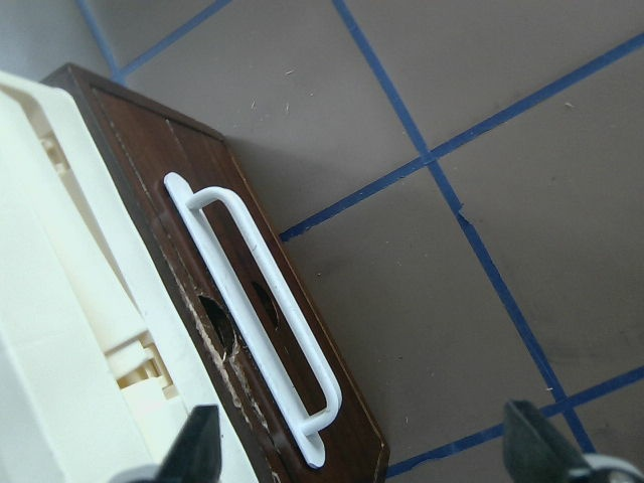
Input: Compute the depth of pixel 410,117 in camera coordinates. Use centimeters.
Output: ~42.4 cm.
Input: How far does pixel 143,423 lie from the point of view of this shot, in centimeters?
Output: ~19.6 cm.
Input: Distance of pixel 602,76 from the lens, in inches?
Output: ~15.2 in.
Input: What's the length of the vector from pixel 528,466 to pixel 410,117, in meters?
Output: ~0.345 m.
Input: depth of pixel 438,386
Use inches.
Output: ~16.6 in.
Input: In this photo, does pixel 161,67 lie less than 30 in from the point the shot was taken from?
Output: Yep.
